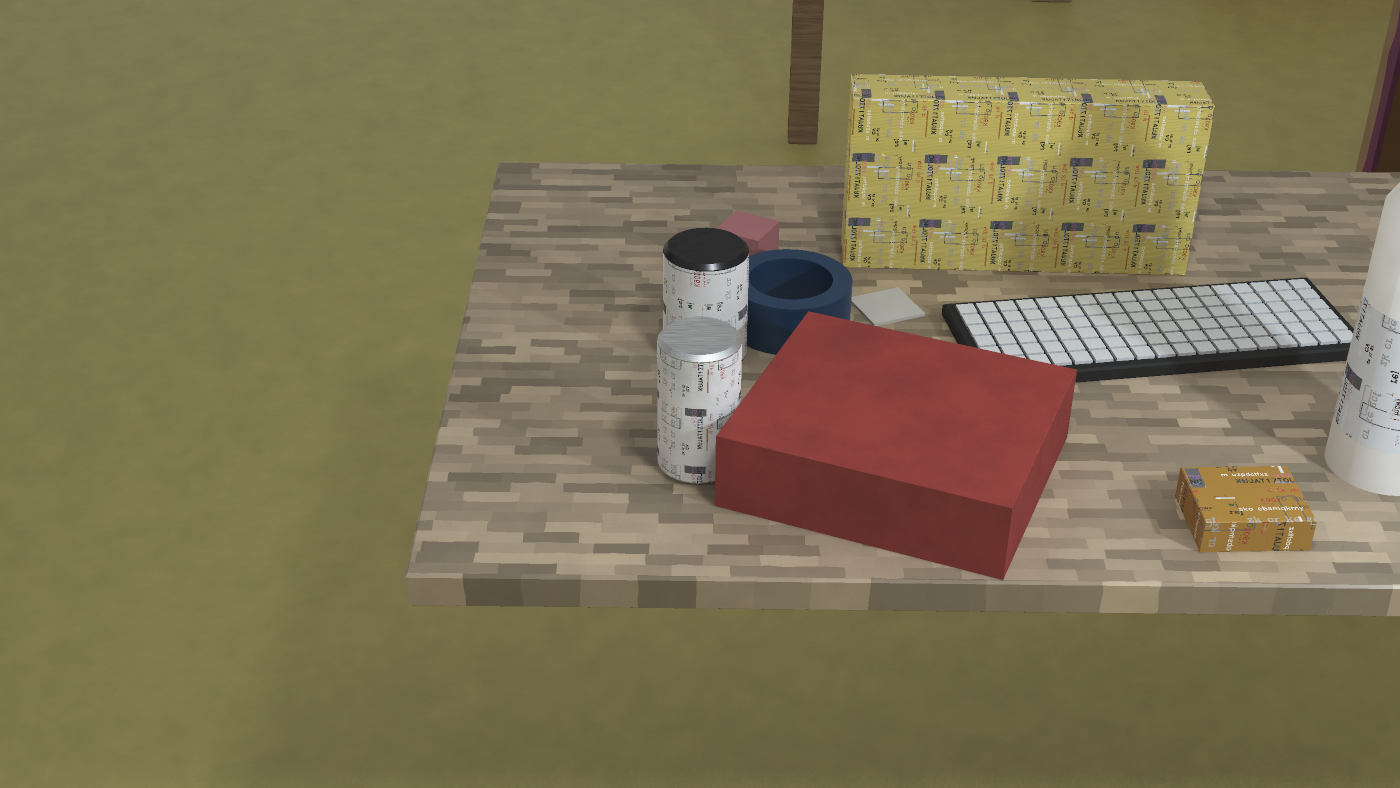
| farther one between the box at [1245, 509] and pixel [128, 739] | pixel [128, 739] |
| the can at [706, 278] → pixel [1136, 185] length | 0.45 metres |
| depth reading for the can at [706, 278] | 1.54 metres |
| range to the tile at [886, 306] | 1.69 metres |
| pixel [1136, 185] distance to camera | 1.70 metres |
